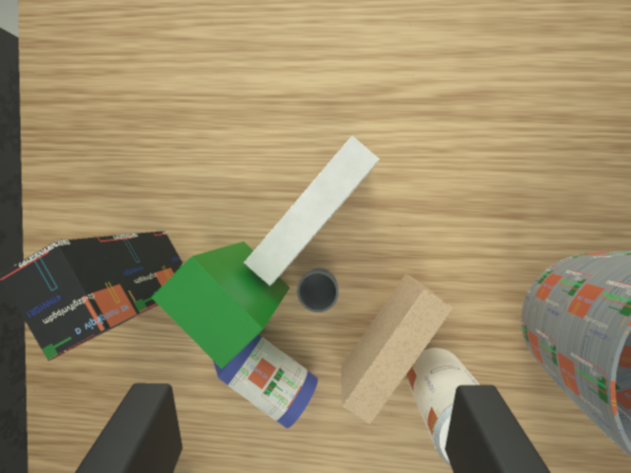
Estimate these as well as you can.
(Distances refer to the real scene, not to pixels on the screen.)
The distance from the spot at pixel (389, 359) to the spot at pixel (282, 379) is 118 mm.
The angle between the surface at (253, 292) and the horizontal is 90 degrees.
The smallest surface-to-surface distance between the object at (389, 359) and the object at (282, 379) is 26 mm.
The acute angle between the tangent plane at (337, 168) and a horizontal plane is 0 degrees.
